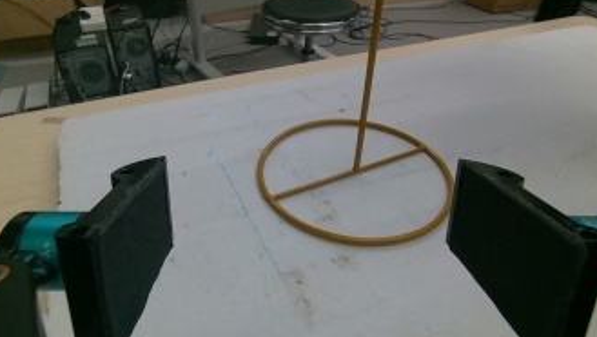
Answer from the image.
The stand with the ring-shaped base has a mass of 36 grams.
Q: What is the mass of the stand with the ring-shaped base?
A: The stand has a mass of 36 grams.
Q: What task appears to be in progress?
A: The gripper appears to be approaching the thin upright rod with a ring-shaped base in order to grasp it.
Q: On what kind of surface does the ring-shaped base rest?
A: It rests on a white, slightly marked sheet that lies on a table.
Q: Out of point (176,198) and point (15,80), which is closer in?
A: point (176,198)
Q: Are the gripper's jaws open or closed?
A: The gripper's jaws are open.
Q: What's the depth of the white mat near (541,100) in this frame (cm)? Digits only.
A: 45.2
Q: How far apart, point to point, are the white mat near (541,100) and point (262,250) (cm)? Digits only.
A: 37.0
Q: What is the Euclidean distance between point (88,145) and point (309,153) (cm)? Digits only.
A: 20.9
